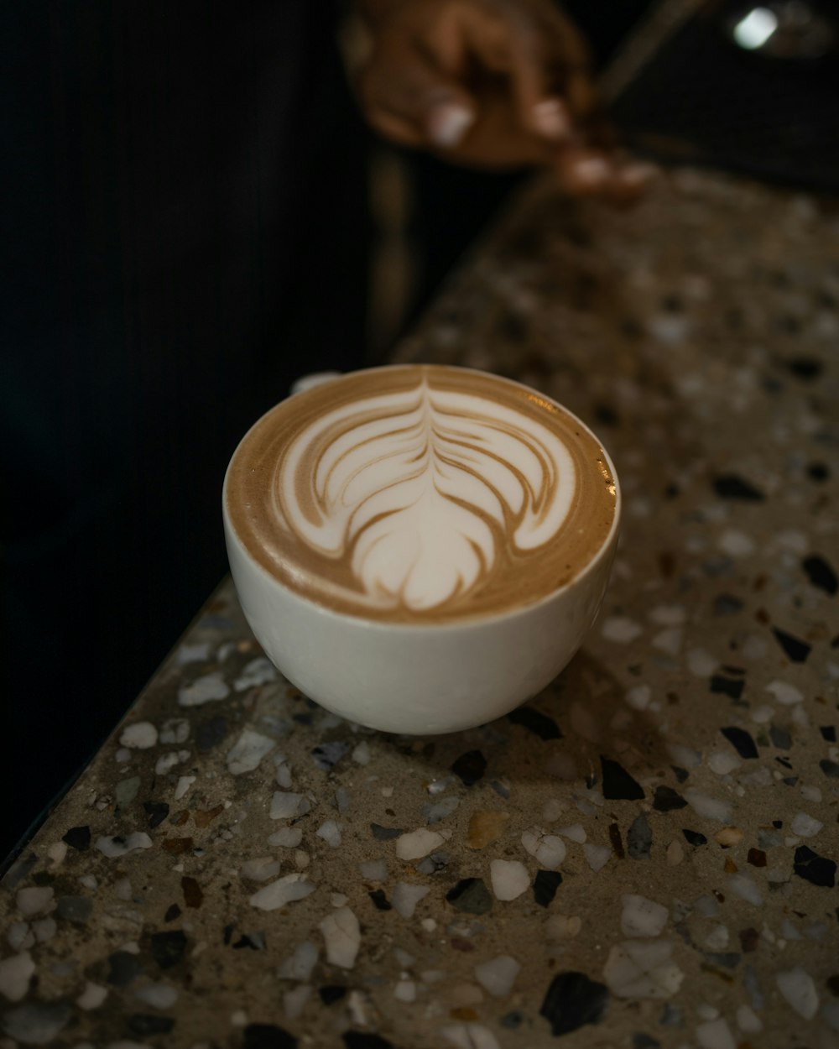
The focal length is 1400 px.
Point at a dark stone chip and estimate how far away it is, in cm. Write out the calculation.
Location: (574, 1002)
Edges: (542, 1015), (605, 987)
Span in the image = sqrt((605 - 542)^2 + (1015 - 987)^2) = 69 px
Physical span ≈ 1.7 cm
Depth = focal length * physical span / span in the image = 1400 * 1.7 / 69 = 34.5 cm
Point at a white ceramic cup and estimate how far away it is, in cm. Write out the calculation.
Location: (420, 651)
Edges: (263, 649), (581, 642)
Span in the image = sqrt((581 - 263)^2 + (649 - 642)^2) = 318 px
Physical span ≈ 7.9 cm
Depth = focal length * physical span / span in the image = 1400 * 7.9 / 318 = 34.8 cm
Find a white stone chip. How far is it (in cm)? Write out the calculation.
Location: (642, 969)
Edges: (604, 966), (684, 973)
Span in the image = sqrt((684 - 604)^2 + (973 - 966)^2) = 80 px
Physical span ≈ 2.0 cm
Depth = focal length * physical span / span in the image = 1400 * 2.0 / 80 = 35.0 cm
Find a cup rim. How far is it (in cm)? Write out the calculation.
Location: (448, 623)
Edges: (225, 519), (617, 525)
Span in the image = sqrt((617 - 225)^2 + (525 - 519)^2) = 392 px
Physical span ≈ 9.5 cm
Depth = focal length * physical span / span in the image = 1400 * 9.5 / 392 = 33.9 cm
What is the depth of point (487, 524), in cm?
36.7
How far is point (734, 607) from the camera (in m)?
0.447
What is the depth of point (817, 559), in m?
0.465
